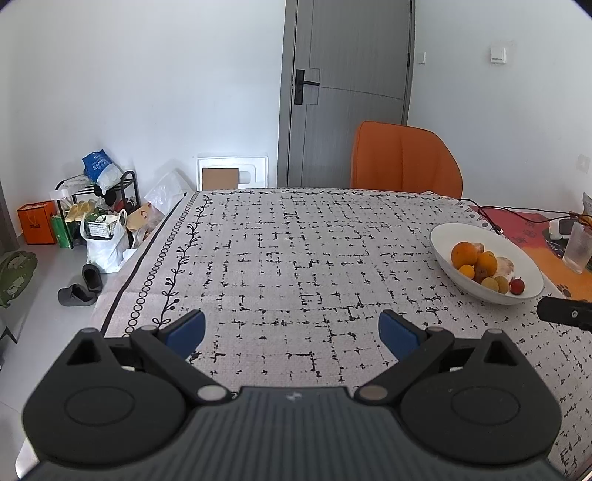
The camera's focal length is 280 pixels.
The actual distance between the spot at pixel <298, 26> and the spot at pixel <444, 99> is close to 98 cm.
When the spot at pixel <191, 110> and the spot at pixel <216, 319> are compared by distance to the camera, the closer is the spot at pixel <216, 319>.
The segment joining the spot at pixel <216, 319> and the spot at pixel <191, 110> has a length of 167 cm.
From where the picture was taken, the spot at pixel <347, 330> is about 27 cm away.
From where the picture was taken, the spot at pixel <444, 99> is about 124 cm away.
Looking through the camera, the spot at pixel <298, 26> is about 129 cm away.
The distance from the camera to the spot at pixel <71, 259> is 150 cm.
